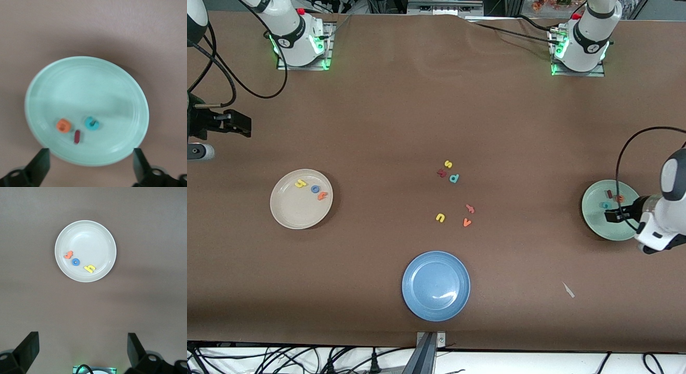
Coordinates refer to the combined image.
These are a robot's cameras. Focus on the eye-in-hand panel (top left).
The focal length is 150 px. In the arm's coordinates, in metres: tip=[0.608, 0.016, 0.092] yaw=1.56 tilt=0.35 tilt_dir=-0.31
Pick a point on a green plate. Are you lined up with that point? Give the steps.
Green plate: at (88, 93)
Going straight down, the gripper lands at: (101, 108)
Offset right in the image ≈ -0.020 m
Offset up in the image ≈ 0.027 m
Image right, in the arm's axes = (cos(yaw), sin(yaw)) = (cos(1.56), sin(1.56)) = (0.011, 1.000)
Image up, in the arm's axes = (-sin(yaw), cos(yaw)) = (-1.000, 0.011)
Move = offset right * image right + offset up * image up = -0.020 * (0.011, 1.000) + 0.027 * (-1.000, 0.011) = (-0.027, -0.020) m
Goal = tip + move = (0.608, 0.016) + (-0.027, -0.020) = (0.581, -0.004) m
Distance to move = sqrt((-0.027)^2 + (-0.020)^2) = 0.034 m
Lined up (within 0.02 m)? 0.034 >= 0.02, so no
